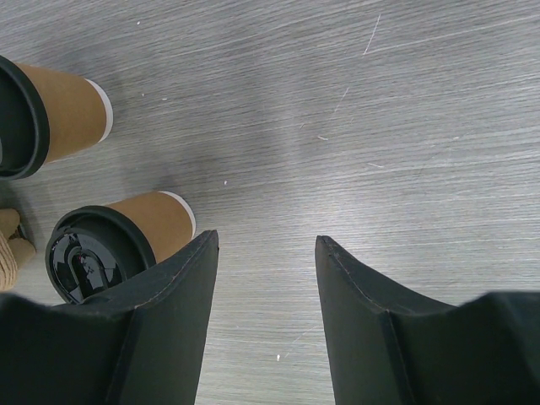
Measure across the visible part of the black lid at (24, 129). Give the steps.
Actual span ≈ 7.1 cm
Edges: (24, 74), (24, 176)
Span in pixels = 176 - 74 = 102 px
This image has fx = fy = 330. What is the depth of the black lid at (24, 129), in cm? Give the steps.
Depth = focal length · actual span / span in pixels = 330 · 7.1 / 102 = 23.0 cm
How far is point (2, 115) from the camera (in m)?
0.21
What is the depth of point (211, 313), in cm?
35.4
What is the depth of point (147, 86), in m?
0.29
